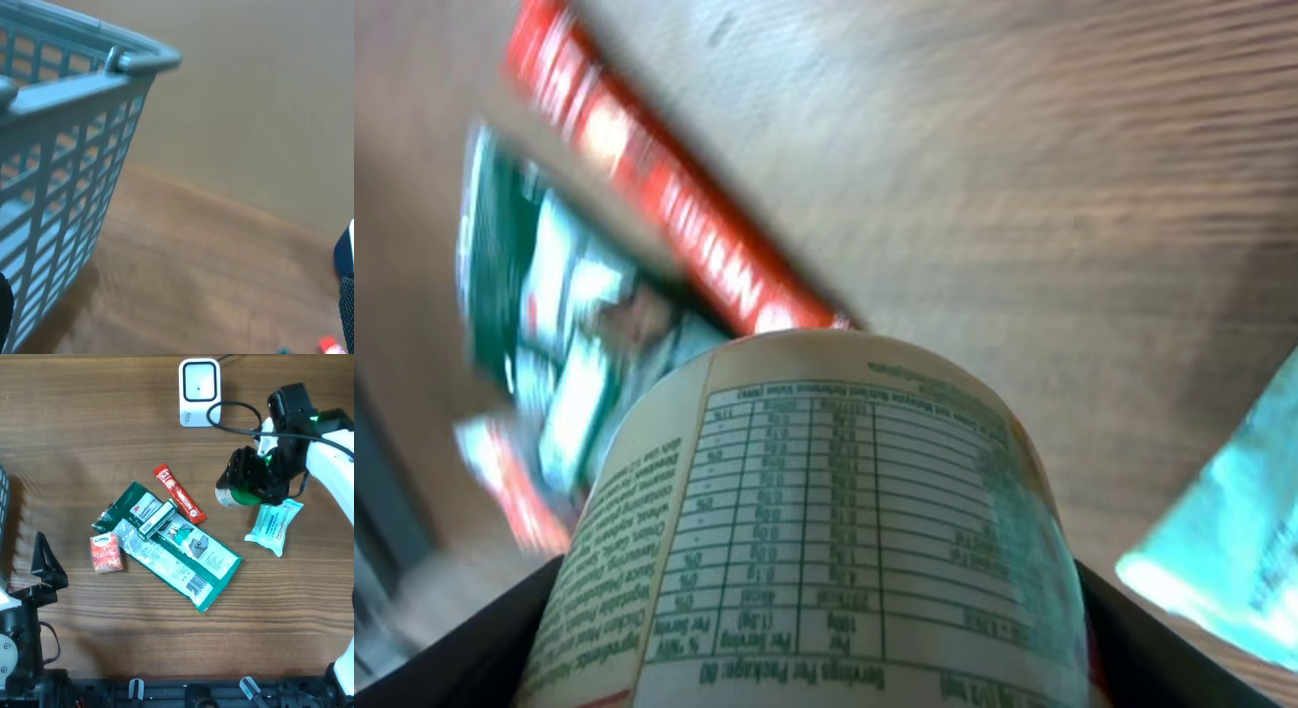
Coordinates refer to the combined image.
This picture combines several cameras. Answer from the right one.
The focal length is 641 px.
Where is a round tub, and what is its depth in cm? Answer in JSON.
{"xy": [823, 500], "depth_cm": 6.7}
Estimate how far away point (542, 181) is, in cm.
24.6
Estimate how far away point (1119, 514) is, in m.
0.187
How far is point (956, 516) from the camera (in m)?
0.069
